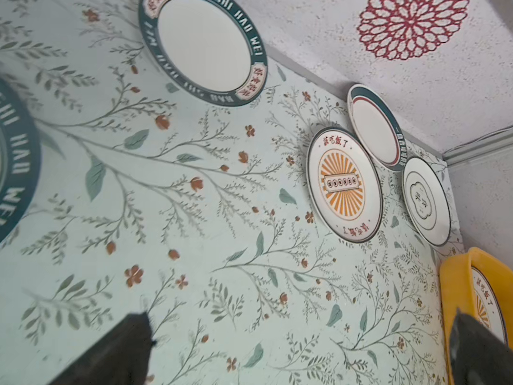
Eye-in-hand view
The gripper-frame move from the fingertips to the teal-and-red-rimmed plate seen at column 200, row 35 is 12.5 cm to the left, 2.4 cm up and 38.2 cm forward.
The lateral move that lines the hand up with the line-motif plate seen at column 343, row 180 is 7.9 cm to the right.
Along the gripper's pointing direction, the line-motif plate seen at column 343, row 180 lies ahead of the fingertips by 38.7 cm.
